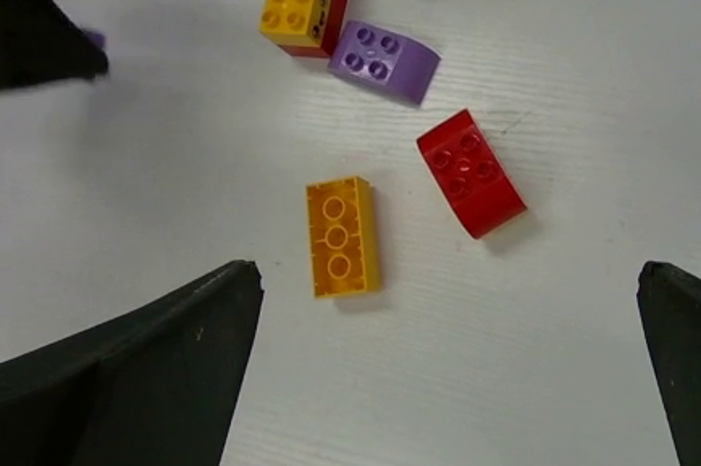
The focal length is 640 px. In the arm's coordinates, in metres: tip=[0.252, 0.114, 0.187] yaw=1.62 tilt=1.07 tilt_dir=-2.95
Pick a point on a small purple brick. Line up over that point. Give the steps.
Small purple brick: at (377, 58)
Going straight down, the gripper lands at: (545, 294)
Error right in the image ≈ -0.088 m
Error up in the image ≈ 0.131 m
Image right, in the arm's axes = (cos(yaw), sin(yaw)) = (cos(1.62), sin(1.62)) = (-0.049, 0.999)
Image up, in the arm's axes = (-sin(yaw), cos(yaw)) = (-0.999, -0.049)
Move = error right × image right + error up × image up = -0.088 × (-0.049, 0.999) + 0.131 × (-0.999, -0.049) = (-0.127, -0.094) m
Target = tip + move = (0.252, 0.114) + (-0.127, -0.094) = (0.125, 0.020) m
Distance to move = √((-0.127)² + (-0.094)²) = 0.158 m
Lined up before moving (within 0.02 m)? 0.158 ≥ 0.02, so no
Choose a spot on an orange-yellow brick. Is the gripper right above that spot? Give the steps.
Orange-yellow brick: at (341, 213)
Going straight down, the gripper lands at: (545, 294)
Error right in the image ≈ -0.106 m
Error up in the image ≈ 0.044 m
Image right, in the arm's axes = (cos(yaw), sin(yaw)) = (cos(1.62), sin(1.62)) = (-0.049, 0.999)
Image up, in the arm's axes = (-sin(yaw), cos(yaw)) = (-0.999, -0.049)
Move = error right × image right + error up × image up = -0.106 × (-0.049, 0.999) + 0.044 × (-0.999, -0.049) = (-0.039, -0.108) m
Target = tip + move = (0.252, 0.114) + (-0.039, -0.108) = (0.213, 0.006) m
Distance to move = √((-0.039)² + (-0.108)²) = 0.115 m
Lined up (within 0.02 m)? 0.115 ≥ 0.02, so no
